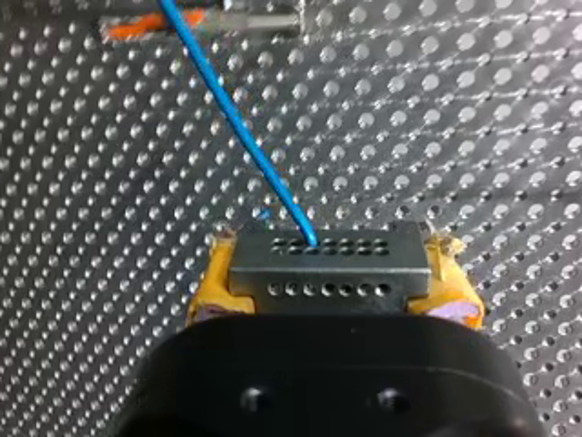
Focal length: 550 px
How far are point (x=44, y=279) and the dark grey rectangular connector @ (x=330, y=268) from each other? 40.2 centimeters
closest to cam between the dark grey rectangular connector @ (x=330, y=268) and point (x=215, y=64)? The dark grey rectangular connector @ (x=330, y=268)
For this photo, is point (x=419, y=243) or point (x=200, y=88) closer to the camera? Point (x=419, y=243)
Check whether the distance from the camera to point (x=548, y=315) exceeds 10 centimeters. Yes
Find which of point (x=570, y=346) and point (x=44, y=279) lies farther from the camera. Point (x=44, y=279)
